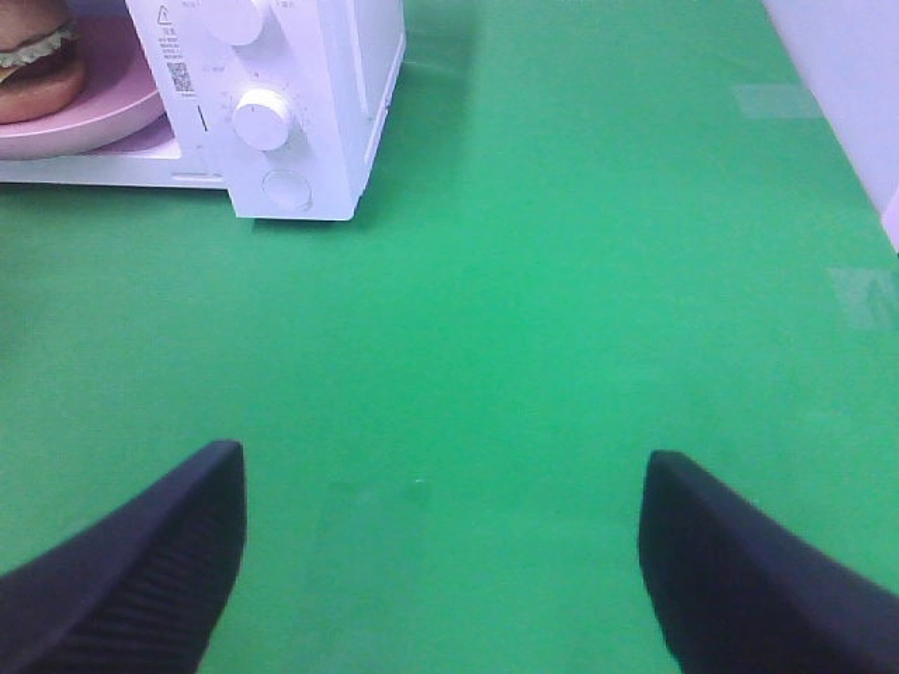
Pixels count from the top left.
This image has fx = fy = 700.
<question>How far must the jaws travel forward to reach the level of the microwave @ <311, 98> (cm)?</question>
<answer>38 centimetres.</answer>
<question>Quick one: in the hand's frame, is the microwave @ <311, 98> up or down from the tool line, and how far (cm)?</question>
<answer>4 centimetres up.</answer>
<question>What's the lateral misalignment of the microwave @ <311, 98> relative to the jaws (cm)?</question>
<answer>8 centimetres to the left.</answer>
